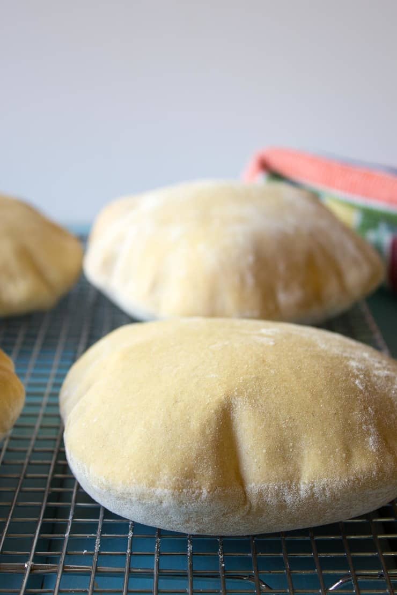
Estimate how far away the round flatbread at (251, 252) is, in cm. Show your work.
Endpoints: (85, 256), (384, 263)
Real size: about 15.9 cm
Size in the image = sqrt((384 - 85)^2 + (263 - 256)^2) = 299 px
Focal length: about 900 px
Distance = focal length * real size / size in the image = 900 * 15.9 / 299 = 47.9 cm
